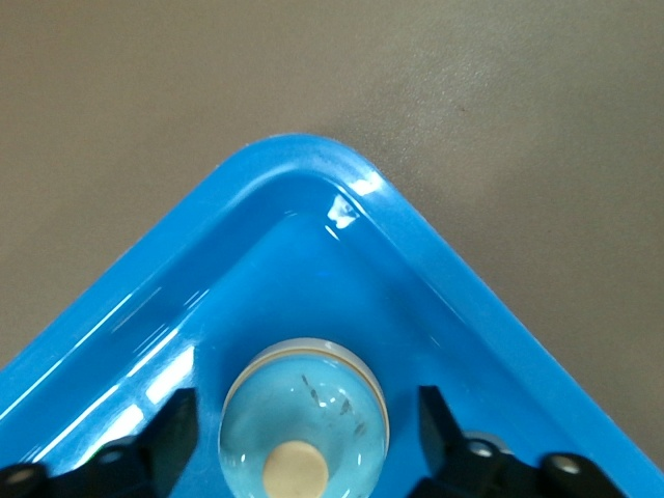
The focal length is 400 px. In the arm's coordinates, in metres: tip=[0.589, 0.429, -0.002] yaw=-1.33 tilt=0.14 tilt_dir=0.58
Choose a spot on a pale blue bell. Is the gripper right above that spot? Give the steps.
Pale blue bell: pixel (305, 415)
Spot straight below the gripper: (307, 396)
Error right in the picture ≈ 0.003 m
Error up in the picture ≈ 0.008 m, ignoring height (the point only appears below the landing spot because of the viewpoint)
Picture right, in the arm's axes = (cos(yaw), sin(yaw)) = (cos(-1.33), sin(-1.33)) = (0.238, -0.971)
Picture up, in the arm's axes = (-sin(yaw), cos(yaw)) = (0.971, 0.238)
Move = error right × picture right + error up × picture up = 0.003 × (0.238, -0.971) + 0.008 × (0.971, 0.238) = (0.008, -0.001) m
Goal = tip + move = (0.589, 0.429) + (0.008, -0.001) = (0.597, 0.428) m
Distance to move = √(0.008² + (-0.001)²) = 0.008 m
Lined up (within 0.02 m)? 0.008 < 0.02, so yes
